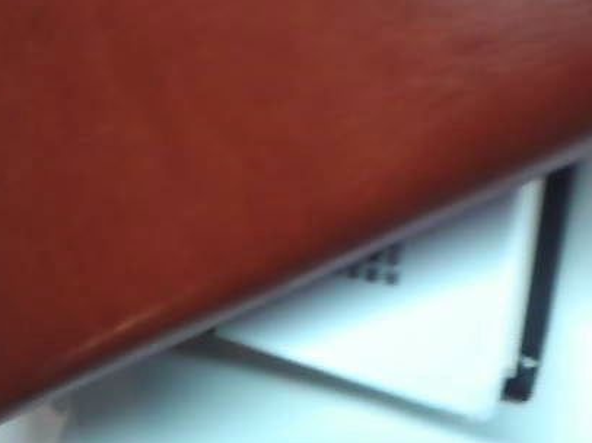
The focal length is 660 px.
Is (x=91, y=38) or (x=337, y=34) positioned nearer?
(x=337, y=34)

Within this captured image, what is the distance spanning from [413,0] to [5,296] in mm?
89

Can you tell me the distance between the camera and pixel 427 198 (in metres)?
0.077

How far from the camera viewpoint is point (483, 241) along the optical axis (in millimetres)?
94

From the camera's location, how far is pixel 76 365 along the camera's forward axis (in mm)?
111

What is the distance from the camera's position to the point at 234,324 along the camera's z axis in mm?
119

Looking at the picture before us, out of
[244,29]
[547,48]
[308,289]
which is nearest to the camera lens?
[547,48]

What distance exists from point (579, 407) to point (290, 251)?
57 mm

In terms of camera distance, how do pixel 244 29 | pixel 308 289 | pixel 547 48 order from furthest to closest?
pixel 308 289 → pixel 244 29 → pixel 547 48

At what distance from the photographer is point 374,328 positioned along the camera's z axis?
0.103m

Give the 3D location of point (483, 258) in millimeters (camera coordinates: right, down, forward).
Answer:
(26, 5, 94)

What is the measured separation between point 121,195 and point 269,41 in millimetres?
34

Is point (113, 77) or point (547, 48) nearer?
point (547, 48)

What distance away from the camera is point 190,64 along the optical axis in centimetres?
9.4

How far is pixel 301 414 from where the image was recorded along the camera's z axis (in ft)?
0.455

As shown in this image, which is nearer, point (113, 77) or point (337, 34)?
point (337, 34)

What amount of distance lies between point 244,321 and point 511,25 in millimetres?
69

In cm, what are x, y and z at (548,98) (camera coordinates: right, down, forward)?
(2.5, -1.2, 6.8)

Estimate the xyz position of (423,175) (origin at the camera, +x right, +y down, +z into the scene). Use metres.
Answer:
(0.014, -0.005, 0.075)

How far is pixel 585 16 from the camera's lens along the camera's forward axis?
65 mm

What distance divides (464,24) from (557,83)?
12 millimetres

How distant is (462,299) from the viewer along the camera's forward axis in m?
0.096
